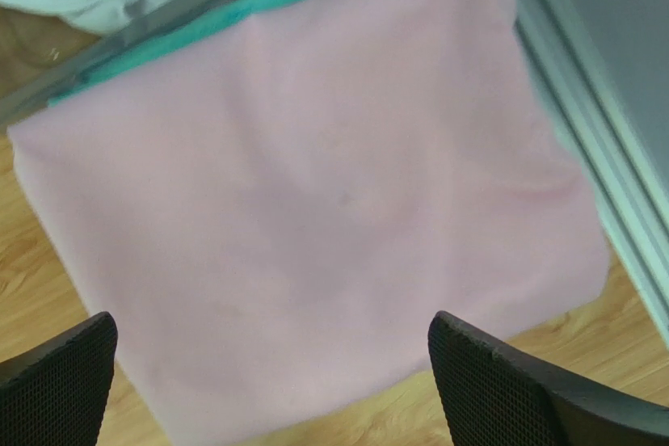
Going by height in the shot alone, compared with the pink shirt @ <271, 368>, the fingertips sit higher.
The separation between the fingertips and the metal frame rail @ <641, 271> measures 32.6 centimeters.
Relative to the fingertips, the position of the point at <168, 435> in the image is lower.
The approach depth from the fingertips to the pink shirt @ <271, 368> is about 4.3 centimeters.
